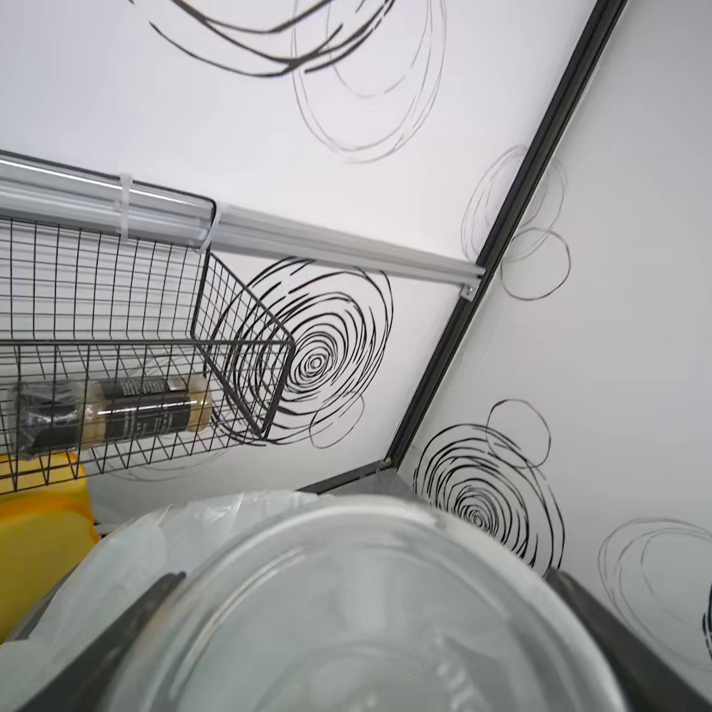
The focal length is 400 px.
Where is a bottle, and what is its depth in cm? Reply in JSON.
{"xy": [98, 411], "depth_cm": 23.1}
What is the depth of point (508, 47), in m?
0.516
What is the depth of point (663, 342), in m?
0.567
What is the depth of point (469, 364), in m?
0.783
